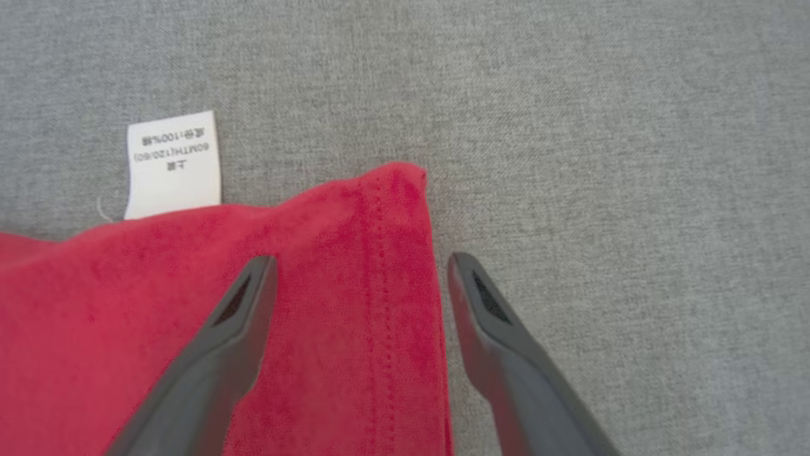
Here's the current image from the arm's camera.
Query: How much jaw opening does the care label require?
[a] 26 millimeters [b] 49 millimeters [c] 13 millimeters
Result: [a]
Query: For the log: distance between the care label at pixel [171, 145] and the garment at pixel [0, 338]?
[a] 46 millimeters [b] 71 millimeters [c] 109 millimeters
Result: [b]
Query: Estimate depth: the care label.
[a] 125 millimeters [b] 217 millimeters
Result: [a]
